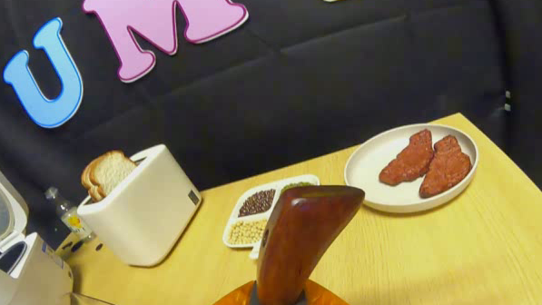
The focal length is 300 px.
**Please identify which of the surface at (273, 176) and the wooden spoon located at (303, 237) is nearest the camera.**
The wooden spoon located at (303, 237) is nearer.

